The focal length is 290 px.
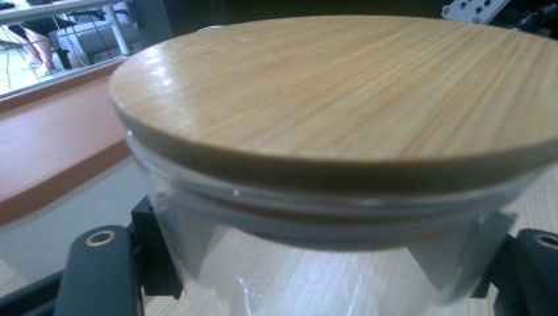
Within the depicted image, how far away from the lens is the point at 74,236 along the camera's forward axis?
16.8 cm

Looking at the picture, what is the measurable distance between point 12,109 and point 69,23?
284.8cm

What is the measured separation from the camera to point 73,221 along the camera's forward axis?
16.4cm

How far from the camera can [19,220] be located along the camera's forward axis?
141 millimetres

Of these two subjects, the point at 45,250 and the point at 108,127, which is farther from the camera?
the point at 108,127

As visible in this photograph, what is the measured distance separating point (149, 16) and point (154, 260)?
1.785 meters

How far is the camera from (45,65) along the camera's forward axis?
271.1cm

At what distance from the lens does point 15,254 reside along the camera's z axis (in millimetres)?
152

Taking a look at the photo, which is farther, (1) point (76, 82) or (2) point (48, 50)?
(2) point (48, 50)

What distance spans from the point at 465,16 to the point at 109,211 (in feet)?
1.068

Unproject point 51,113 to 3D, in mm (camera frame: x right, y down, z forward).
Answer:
(-189, -37, 236)

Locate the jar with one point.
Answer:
[341,99]

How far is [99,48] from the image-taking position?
7.254ft

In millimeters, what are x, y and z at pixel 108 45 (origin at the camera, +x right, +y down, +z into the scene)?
(-1297, -859, 2157)

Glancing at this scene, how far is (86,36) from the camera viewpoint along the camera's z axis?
2240 millimetres

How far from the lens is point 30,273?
0.164m

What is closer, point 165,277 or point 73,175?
point 165,277

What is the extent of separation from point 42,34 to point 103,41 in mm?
1064
